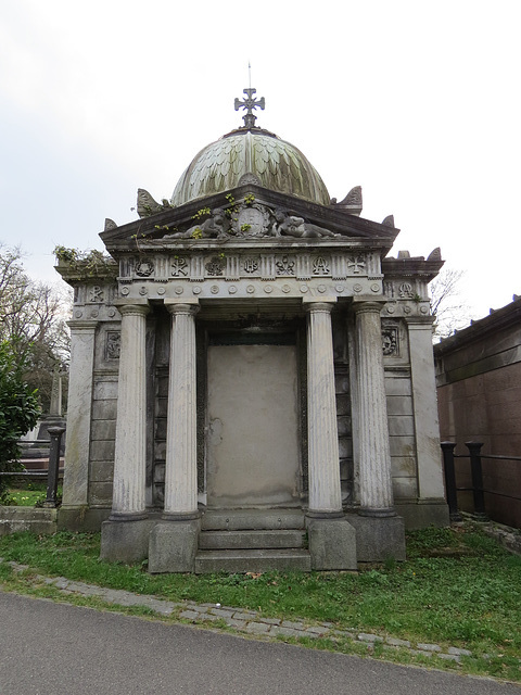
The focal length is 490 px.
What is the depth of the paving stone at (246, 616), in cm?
525.0
